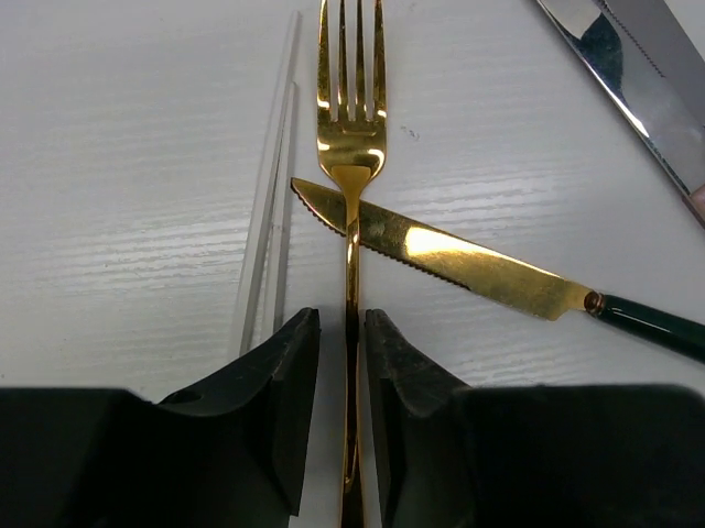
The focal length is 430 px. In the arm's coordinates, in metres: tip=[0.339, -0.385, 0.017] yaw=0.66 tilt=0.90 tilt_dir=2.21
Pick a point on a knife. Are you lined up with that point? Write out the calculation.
Knife: at (463, 259)
Where the gripper would land if it went straight down: (338, 316)
Gap right in the image ≈ 0.043 m
Gap up in the image ≈ 0.020 m
Image right, in the arm's axes = (cos(yaw), sin(yaw)) = (cos(0.66), sin(0.66)) = (0.790, 0.613)
Image up, in the arm's axes = (-sin(yaw), cos(yaw)) = (-0.613, 0.790)
Move = gap right × image right + gap up × image up = 0.043 × (0.790, 0.613) + 0.020 × (-0.613, 0.790) = (0.022, 0.042) m
Goal = tip + move = (0.339, -0.385) + (0.022, 0.042) = (0.361, -0.343) m
Length of the move = √(0.022² + 0.042²) = 0.047 m
Lined up (within 0.02 m)? 0.047 ≥ 0.02, so no
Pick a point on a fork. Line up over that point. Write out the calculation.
Fork: at (350, 144)
Where the gripper would land if it went straight down: (338, 316)
Gap right in the image ≈ 0.005 m
Gap up in the image ≈ 0.060 m
Image right, in the arm's axes = (cos(yaw), sin(yaw)) = (cos(0.66), sin(0.66)) = (0.790, 0.613)
Image up, in the arm's axes = (-sin(yaw), cos(yaw)) = (-0.613, 0.790)
Move = gap right × image right + gap up × image up = 0.005 × (0.790, 0.613) + 0.060 × (-0.613, 0.790) = (-0.033, 0.050) m
Goal = tip + move = (0.339, -0.385) + (-0.033, 0.050) = (0.306, -0.335) m
Length of the move = √((-0.033)² + 0.050²) = 0.060 m
Lined up before moving (within 0.02 m)? 0.060 ≥ 0.02, so no
